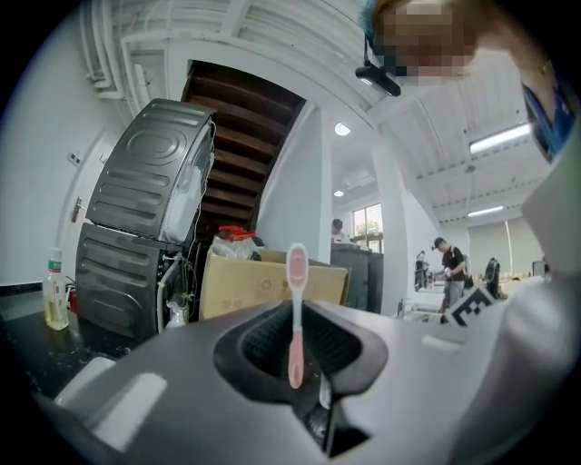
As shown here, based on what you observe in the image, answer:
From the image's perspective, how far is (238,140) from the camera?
1.340 metres

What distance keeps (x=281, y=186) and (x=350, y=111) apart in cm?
116.2

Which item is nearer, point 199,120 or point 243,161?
point 199,120

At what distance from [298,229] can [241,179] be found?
4.102 feet

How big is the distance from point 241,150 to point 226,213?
38.96 inches

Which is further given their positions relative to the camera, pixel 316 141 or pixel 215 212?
pixel 215 212

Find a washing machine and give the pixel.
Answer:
(146, 210)

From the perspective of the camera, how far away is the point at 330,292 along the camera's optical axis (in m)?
0.502

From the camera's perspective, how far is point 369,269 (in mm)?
1275

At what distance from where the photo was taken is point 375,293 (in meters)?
1.228

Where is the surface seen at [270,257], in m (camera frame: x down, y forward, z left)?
(0.182, 0.959, 0.159)

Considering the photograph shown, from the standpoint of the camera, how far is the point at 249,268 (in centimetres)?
36.9

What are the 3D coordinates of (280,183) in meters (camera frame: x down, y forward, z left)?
(-0.628, 1.722, 0.172)

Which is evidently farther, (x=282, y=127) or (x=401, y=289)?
(x=282, y=127)

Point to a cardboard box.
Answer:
(255,282)

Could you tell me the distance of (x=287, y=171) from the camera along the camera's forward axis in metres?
1.575

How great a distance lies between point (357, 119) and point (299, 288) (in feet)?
5.952

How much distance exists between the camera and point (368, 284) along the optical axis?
1209mm

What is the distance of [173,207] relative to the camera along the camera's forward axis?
52.8cm
